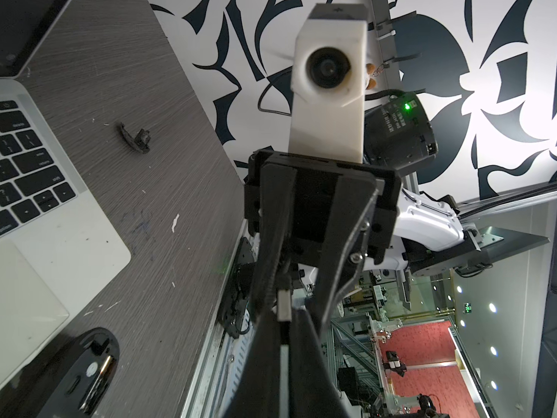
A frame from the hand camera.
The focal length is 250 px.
distance left right from fingers to the laptop (metres)? Format: JSON Use signs: + is right. Answer: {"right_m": -0.230}
how far ahead along the gripper direction is the laptop
Use metres. Format: JSON Answer: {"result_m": 0.113}
